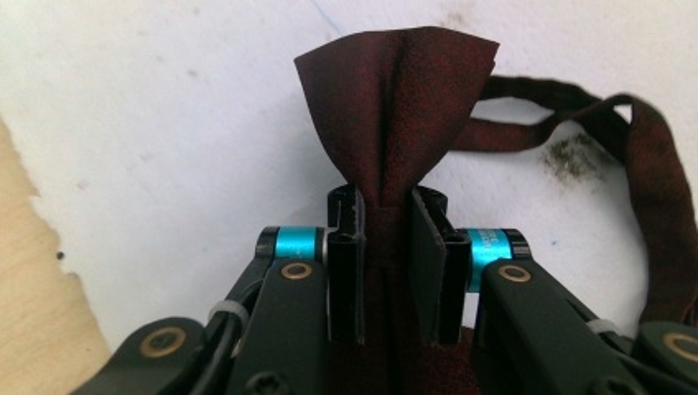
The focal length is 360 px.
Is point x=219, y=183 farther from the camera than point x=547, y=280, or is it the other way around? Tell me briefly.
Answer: point x=219, y=183
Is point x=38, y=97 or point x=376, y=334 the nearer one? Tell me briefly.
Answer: Point x=376, y=334 is nearer.
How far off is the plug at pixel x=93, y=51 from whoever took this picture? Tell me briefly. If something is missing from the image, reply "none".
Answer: none
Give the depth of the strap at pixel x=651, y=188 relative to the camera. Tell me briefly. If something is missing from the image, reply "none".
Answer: About 12.1 cm from the camera.
